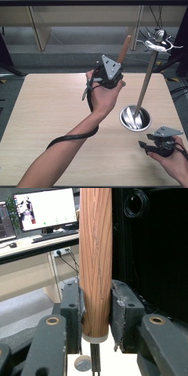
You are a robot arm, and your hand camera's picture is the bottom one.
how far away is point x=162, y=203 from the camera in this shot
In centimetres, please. 118.4 cm
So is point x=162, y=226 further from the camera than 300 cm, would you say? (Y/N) N
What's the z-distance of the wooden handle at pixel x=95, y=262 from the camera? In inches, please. 3.6 in
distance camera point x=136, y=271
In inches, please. 64.3 in
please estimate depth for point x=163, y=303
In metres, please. 1.501 m
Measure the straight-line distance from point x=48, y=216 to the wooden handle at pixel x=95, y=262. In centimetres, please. 211.5 cm
